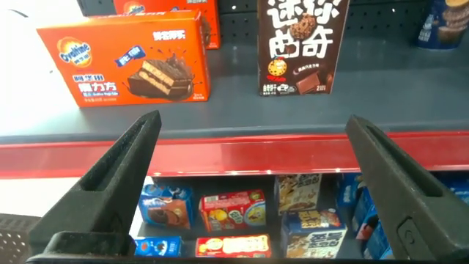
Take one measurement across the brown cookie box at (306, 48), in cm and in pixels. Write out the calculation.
Actual size ≈ 9.2 cm
Endpoints: (258, 48), (340, 48)
Size in the image = 340 − 258 = 82 px
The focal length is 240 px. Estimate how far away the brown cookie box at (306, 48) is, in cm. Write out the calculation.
Distance from the camera = focal length × actual size ÷ size in the image = 240 × 9.2 ÷ 82 = 26.9 cm
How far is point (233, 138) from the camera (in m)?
0.249
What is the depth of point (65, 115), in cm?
29.7
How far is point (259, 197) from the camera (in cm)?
55.4
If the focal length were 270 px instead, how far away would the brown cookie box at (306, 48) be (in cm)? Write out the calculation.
Distance from the camera = focal length × actual size ÷ size in the image = 270 × 9.2 ÷ 82 = 30.3 cm
